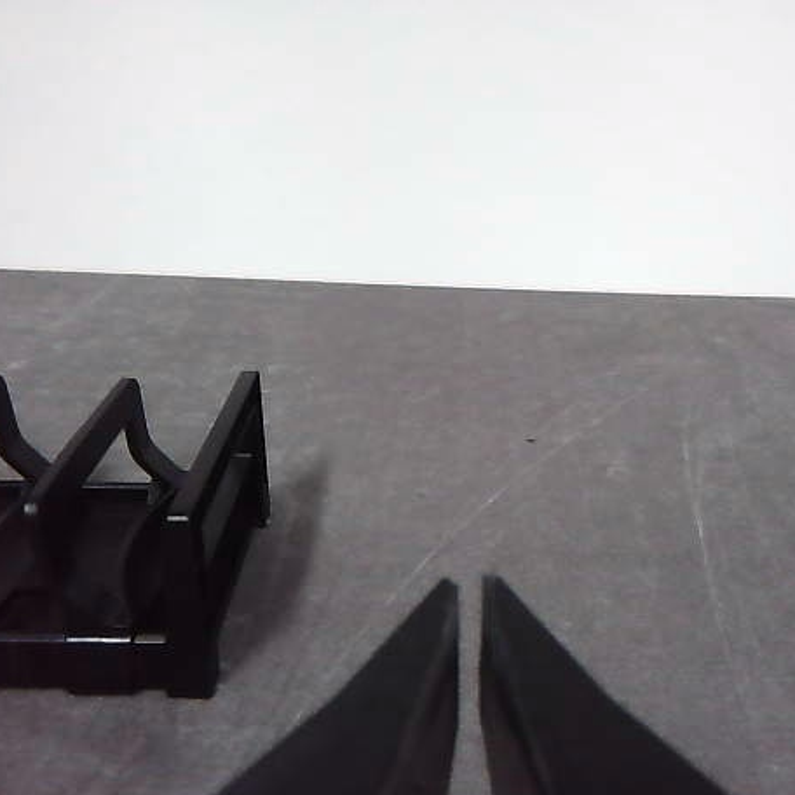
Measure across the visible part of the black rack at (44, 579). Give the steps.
True size: about 9.5 cm
Edge pixels: (81, 428), (81, 691)
Size in pixels = 691 - 428 = 263 px
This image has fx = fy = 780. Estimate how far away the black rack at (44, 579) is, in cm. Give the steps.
Distance = focal length * true size / size in pixels = 780 * 9.5 / 263 = 28.2 cm
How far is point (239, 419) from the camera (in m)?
0.323
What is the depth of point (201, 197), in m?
0.685
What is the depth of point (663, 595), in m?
0.348
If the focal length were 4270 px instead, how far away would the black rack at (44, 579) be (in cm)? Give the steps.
Distance = focal length * true size / size in pixels = 4270 * 9.5 / 263 = 154.2 cm
